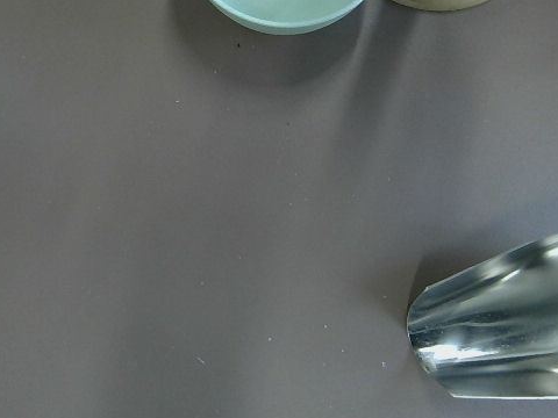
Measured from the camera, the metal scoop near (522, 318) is 33.8 centimeters away.
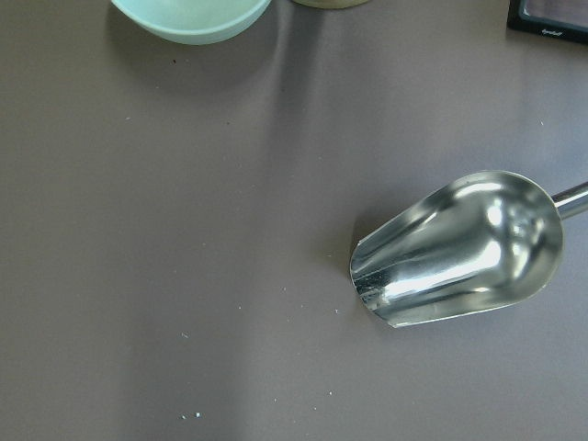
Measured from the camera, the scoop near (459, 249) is 31.0 centimeters away.
